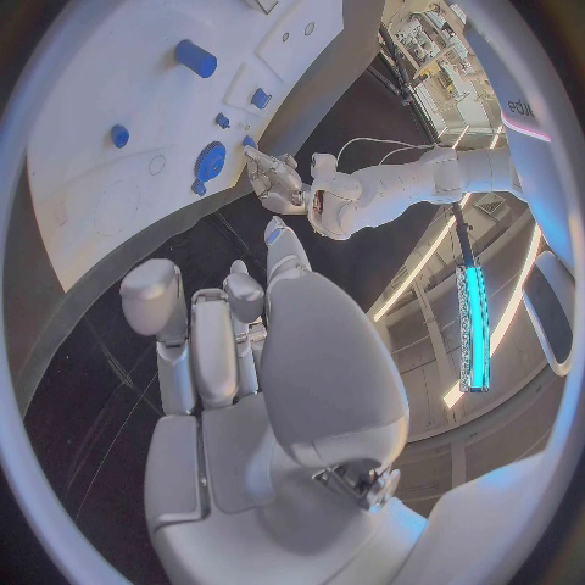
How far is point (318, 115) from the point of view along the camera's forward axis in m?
0.469

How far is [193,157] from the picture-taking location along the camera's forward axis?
0.184m

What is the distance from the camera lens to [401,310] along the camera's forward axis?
8.695 ft

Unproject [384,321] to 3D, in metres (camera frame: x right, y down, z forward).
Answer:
(1.869, 0.456, 2.827)

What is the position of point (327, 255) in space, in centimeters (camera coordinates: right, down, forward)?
(29.2, -21.6, 118.0)

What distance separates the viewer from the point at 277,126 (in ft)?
1.058

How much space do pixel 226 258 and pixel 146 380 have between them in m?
0.611

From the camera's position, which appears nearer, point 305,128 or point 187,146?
point 187,146

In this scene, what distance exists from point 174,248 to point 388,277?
1.451 metres

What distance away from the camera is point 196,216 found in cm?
32.1

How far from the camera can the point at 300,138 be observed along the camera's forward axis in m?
0.532

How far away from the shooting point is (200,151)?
18.8 centimetres

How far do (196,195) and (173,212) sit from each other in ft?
0.181

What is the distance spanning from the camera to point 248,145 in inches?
10.22

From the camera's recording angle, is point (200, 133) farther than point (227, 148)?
No

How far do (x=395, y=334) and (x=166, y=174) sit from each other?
3327 millimetres

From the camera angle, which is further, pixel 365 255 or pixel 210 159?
pixel 365 255
